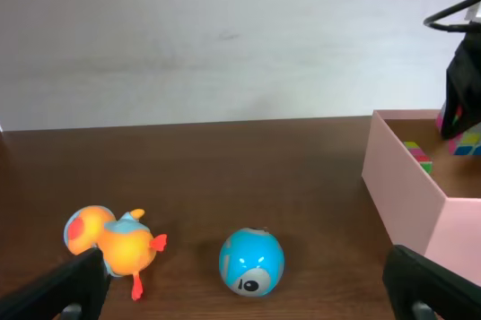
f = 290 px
Measured against the claw, the orange toy lies left.
Along the gripper's pointing direction, the ball lies ahead of the fingertips by 114 mm.
The forward distance from the fingertips along the gripper's axis to the orange toy is 141 mm.
The horizontal offset in the image from the tool tip to the ball is 2 mm right.
